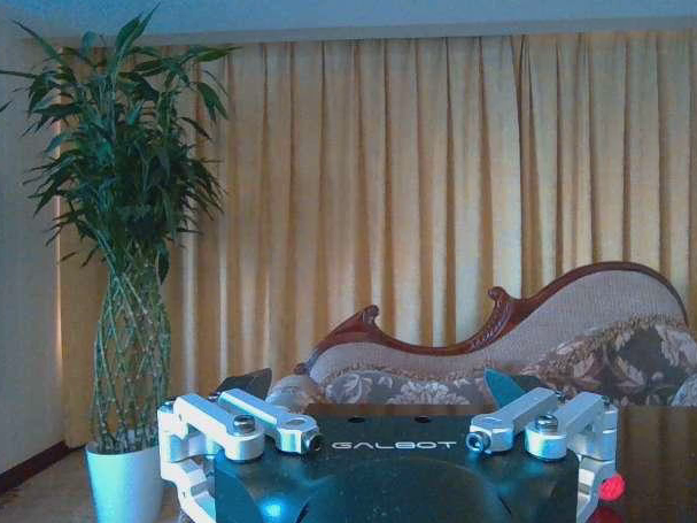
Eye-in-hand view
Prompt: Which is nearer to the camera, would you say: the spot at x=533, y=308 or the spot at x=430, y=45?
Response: In the depth comparison of the spot at x=533, y=308 and the spot at x=430, y=45, the closer one is the spot at x=533, y=308.

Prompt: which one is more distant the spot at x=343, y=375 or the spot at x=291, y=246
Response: Checking the spot at x=343, y=375 against the spot at x=291, y=246, the farther from the camera turns out to be the spot at x=291, y=246.

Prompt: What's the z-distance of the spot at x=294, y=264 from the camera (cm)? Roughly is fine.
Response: Measured from the camera, the spot at x=294, y=264 is 255 centimeters away.

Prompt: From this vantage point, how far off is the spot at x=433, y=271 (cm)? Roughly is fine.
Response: The spot at x=433, y=271 has a depth from the camera of 250 centimeters.

